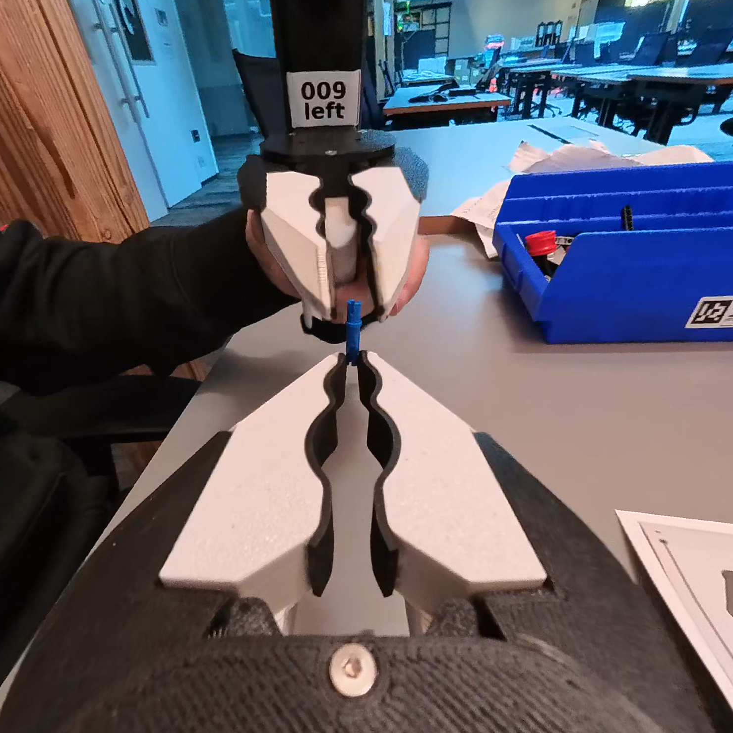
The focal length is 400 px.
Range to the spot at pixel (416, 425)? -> 97 mm
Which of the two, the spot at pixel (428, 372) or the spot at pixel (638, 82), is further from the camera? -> the spot at pixel (638, 82)
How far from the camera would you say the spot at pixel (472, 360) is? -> 361 mm
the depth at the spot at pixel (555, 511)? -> 75 mm
